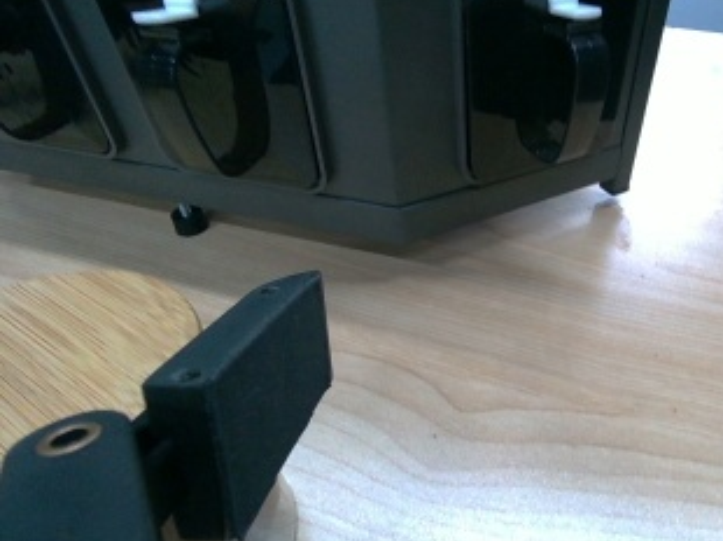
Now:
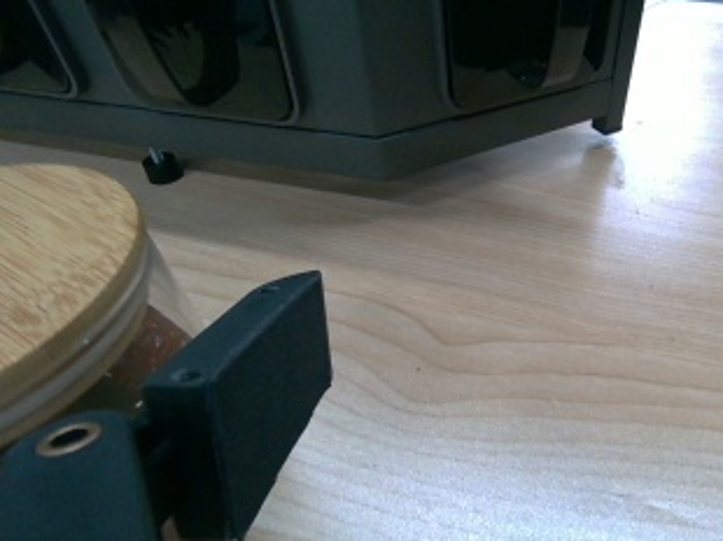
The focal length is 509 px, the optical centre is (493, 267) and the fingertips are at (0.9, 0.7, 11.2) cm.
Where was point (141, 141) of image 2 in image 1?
[171, 195]
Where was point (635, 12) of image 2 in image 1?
[645, 78]
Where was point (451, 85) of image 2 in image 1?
[470, 159]
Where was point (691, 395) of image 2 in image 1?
[692, 468]
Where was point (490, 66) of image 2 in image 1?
[507, 139]
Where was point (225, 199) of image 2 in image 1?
[249, 253]
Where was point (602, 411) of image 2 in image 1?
[607, 482]
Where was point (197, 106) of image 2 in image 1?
[229, 176]
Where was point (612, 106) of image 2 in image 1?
[620, 168]
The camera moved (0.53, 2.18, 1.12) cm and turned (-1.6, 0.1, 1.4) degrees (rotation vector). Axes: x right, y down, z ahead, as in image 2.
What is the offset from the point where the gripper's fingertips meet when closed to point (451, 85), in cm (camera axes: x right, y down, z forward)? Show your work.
Match in image 1: (470, 159)
Lens distortion: small
With the camera's turn undone = (470, 159) rotated by (1.6, -0.1, -1.4) degrees = (466, 145)
Disparity in y = 145 - 85 = 60 px
Pixels from centre = 145 - 267 = -122 px
Depth = (focal length * move down - pixels from centre * move ahead) / disparity = (509 * 2.18 - (-122) * 1.12) / 60 = (1109.62 - (-136.64)) / 60 = 1246.26 / 60 = 20.8 cm
Right of the camera = (x - centre x) * depth / focal length = (451 - 493) * 20.8 / 509 = -1.7 cm
Down from the camera = (y - centre y) * depth / focal length = (85 - 267) * 20.8 / 509 = -7.4 cm
Offset = (right, down, depth) - fingertips = (-1.7, -7.4, 20.8) - (0.9, 0.7, 11.2) = (-2.6, -8.1, 9.6) cm
Between the fingers? no
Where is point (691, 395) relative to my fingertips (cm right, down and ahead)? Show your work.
Match in image 1: (692, 468)
Lens distortion: small
With the camera's turn undone = (692, 468) rotated by (1.6, -0.1, -1.4) degrees = (694, 447)
Disparity in y = 447 - 395 = 52 px
Pixels from centre = 447 - 267 = 180 px
Depth = (focal length * move down - pixels from centre * move ahead) / disparity = (509 * 2.18 - 180 * 1.12) / 52 = (1109.62 - 201.6) / 52 = 908.02 / 52 = 17.5 cm
Right of the camera = (x - centre x) * depth / focal length = (691 - 493) * 17.5 / 509 = 6.8 cm
Down from the camera = (y - centre y) * depth / focal length = (395 - 267) * 17.5 / 509 = 4.4 cm
Offset = (right, down, depth) - fingertips = (6.8, 4.4, 17.5) - (0.9, 0.7, 11.2) = (5.9, 3.7, 6.3) cm
Between the fingers? no
